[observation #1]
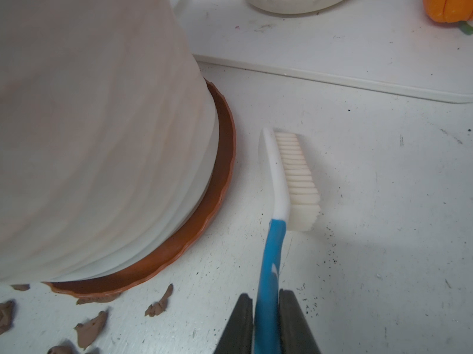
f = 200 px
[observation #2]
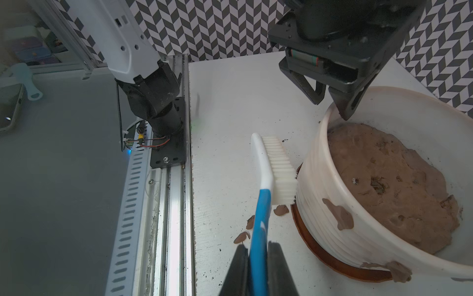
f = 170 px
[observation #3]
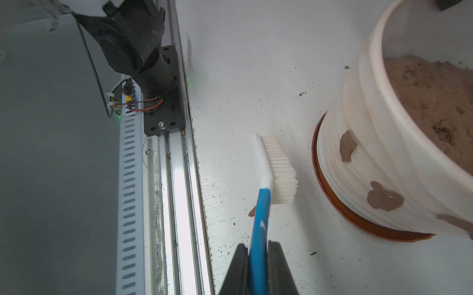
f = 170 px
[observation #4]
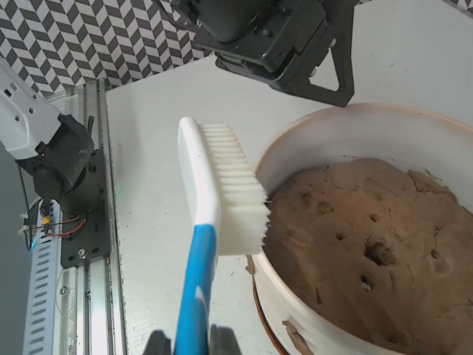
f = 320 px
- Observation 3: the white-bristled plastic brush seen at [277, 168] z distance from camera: 0.136 m
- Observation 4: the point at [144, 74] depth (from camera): 0.656 m
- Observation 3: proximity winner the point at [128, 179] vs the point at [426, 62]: The point at [426, 62]
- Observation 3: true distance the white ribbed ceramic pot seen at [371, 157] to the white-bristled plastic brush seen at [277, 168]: 0.075 m
